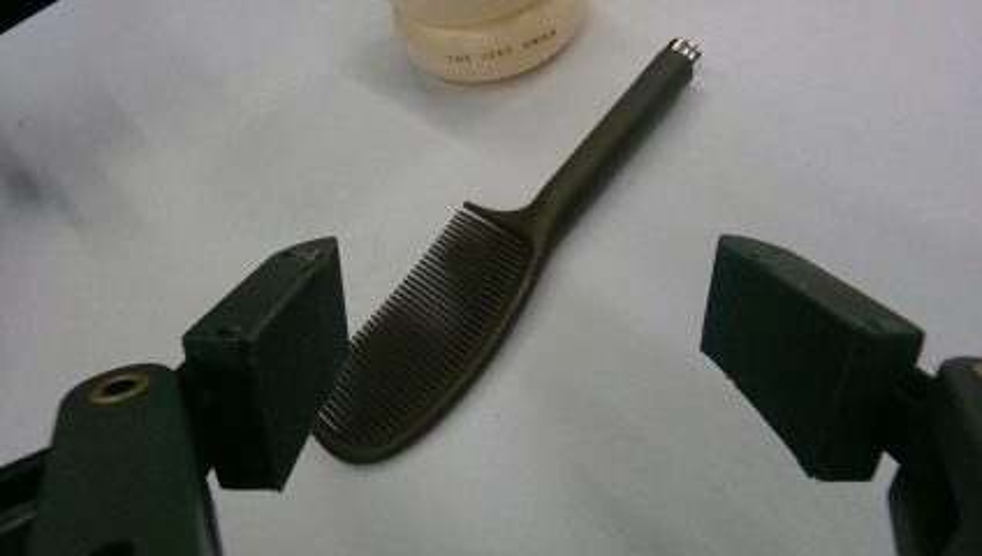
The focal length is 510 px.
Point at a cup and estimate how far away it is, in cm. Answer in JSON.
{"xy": [487, 35], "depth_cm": 22.8}
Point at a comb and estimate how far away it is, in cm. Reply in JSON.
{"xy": [487, 279], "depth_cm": 19.3}
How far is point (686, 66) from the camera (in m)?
0.217
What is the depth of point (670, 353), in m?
0.168
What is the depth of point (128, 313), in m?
0.229
